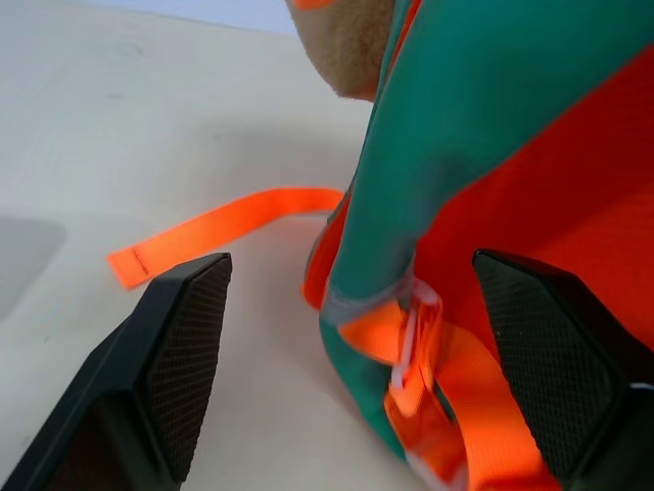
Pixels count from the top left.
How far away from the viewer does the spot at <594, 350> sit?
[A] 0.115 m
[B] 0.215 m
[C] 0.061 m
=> C
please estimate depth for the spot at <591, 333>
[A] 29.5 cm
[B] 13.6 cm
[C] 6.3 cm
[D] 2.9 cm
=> C
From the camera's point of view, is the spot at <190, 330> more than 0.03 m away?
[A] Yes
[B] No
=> A
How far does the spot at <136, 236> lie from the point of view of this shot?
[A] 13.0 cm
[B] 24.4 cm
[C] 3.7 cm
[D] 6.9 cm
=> B
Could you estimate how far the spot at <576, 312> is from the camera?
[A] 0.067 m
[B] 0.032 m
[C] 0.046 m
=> A
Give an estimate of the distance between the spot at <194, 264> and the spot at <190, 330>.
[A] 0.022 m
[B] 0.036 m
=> A
